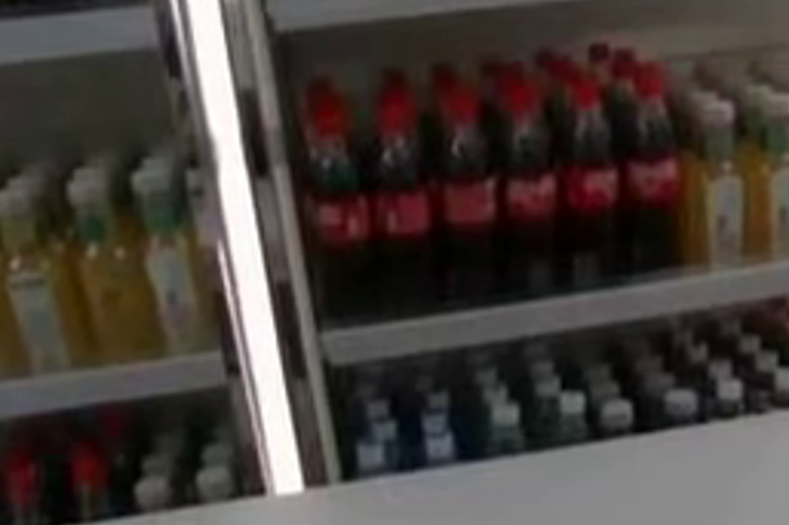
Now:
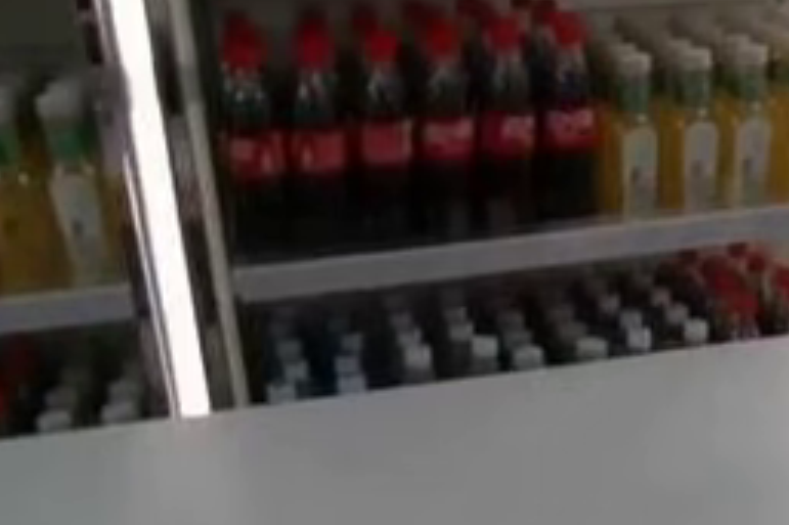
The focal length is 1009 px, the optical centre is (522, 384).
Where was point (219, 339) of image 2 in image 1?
[308, 401]
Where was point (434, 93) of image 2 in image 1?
[516, 151]
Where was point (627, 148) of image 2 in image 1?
[712, 197]
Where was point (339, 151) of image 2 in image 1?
[423, 213]
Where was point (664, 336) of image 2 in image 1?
[755, 385]
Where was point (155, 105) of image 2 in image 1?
[243, 176]
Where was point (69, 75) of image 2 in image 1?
[162, 151]
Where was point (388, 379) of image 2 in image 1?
[475, 440]
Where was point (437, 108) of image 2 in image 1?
[520, 166]
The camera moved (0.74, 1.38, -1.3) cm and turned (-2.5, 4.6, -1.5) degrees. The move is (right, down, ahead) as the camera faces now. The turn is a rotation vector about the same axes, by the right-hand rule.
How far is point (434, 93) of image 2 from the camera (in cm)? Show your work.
Match in image 1: (516, 151)
Lens distortion: small
With the camera's turn undone = (516, 151) rotated by (2.5, -4.6, 1.5) degrees = (441, 102)
Parallax in y = 102 - 93 = 9 px, too small to triangulate
Depth: about 112.1 cm
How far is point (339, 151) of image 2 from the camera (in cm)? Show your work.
Match in image 1: (423, 213)
Lens distortion: small
With the camera's turn undone = (423, 213) rotated by (2.5, -4.6, 1.5) degrees = (344, 161)
Parallax in y = 161 - 151 = 10 px
Pixels from centre = 161 - 384 = -223 px
Depth = (focal length * move down - pixels from centre * move ahead) / parallax = (1009 * 1.38 - (-223) * (-1.3)) / 10 = (1392.42 - 289.9) / 10 = 1102.52 / 10 = 110.3 cm
